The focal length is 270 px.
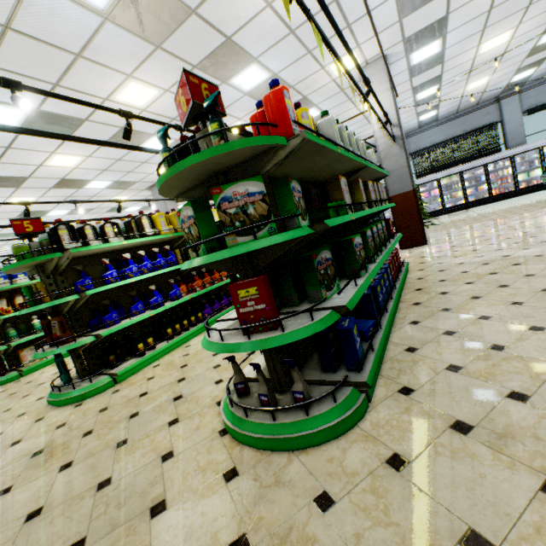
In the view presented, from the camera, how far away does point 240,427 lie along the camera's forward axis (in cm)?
194

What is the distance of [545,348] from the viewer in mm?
2010

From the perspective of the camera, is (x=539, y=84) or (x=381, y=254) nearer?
(x=381, y=254)

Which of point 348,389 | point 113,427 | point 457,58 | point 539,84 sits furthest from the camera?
point 539,84

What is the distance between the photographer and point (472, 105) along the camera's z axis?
544 inches

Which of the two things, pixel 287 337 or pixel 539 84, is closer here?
pixel 287 337

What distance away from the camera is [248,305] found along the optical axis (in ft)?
6.01

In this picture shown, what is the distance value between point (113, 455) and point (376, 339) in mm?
2464

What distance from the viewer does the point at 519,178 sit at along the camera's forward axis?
13.2 m

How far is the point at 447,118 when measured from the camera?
14750 mm

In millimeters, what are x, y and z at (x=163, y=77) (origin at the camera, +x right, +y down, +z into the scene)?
(-2187, -3905, 5445)

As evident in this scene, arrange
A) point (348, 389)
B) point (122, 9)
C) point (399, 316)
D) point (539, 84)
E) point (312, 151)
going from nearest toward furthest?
point (348, 389) < point (312, 151) < point (399, 316) < point (122, 9) < point (539, 84)

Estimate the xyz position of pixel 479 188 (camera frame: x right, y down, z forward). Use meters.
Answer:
(10.63, -4.32, 14.02)

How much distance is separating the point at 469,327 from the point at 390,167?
609cm

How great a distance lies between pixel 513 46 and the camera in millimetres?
8555

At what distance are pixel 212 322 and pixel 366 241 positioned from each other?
3534mm

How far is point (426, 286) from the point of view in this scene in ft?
13.6

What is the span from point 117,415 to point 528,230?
315 inches

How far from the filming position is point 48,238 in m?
4.10

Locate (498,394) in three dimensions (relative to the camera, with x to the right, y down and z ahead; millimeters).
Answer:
(1417, 763, 1714)

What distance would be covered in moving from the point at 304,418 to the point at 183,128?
221 cm

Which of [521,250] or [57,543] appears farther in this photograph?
[521,250]

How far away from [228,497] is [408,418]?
1.18 m
